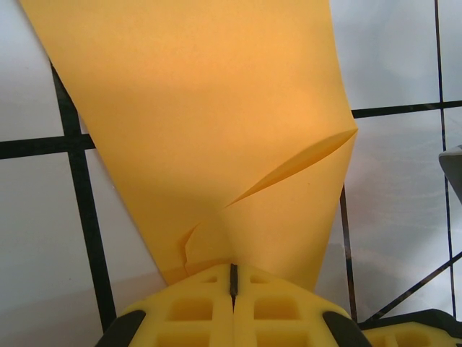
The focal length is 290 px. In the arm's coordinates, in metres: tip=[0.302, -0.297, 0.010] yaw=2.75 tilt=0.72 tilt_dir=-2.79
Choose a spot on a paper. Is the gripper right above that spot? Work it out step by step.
Paper: at (211, 103)
Going straight down, the gripper lands at: (228, 276)
Error right in the picture ≈ -0.008 m
Error up in the picture ≈ 0.057 m
Picture right, in the arm's axes = (cos(yaw), sin(yaw)) = (cos(2.75), sin(2.75)) = (-0.924, 0.382)
Picture up, in the arm's axes = (-sin(yaw), cos(yaw)) = (-0.382, -0.924)
Move = error right × picture right + error up × picture up = -0.008 × (-0.924, 0.382) + 0.057 × (-0.382, -0.924) = (-0.014, -0.056) m
New position = tip + move = (0.302, -0.297) + (-0.014, -0.056) = (0.288, -0.353) m
Distance to move = √((-0.014)² + (-0.056)²) = 0.058 m
Lined up (within 0.02 m)? 0.058 ≥ 0.02, so no
